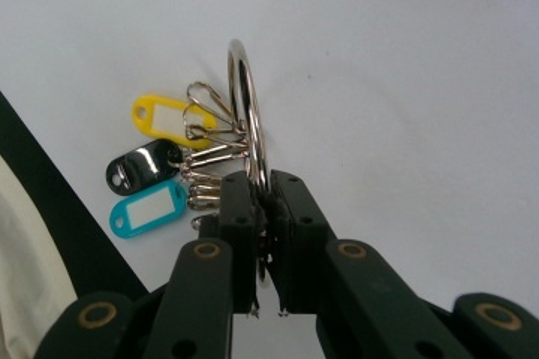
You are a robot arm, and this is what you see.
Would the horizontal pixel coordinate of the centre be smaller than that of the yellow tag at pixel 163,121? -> No.
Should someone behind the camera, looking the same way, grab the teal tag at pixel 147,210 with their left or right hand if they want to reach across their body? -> Right.
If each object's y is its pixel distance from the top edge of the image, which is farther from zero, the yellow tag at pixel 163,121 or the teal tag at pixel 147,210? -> The teal tag.
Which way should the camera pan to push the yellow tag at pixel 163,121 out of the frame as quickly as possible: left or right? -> Right.
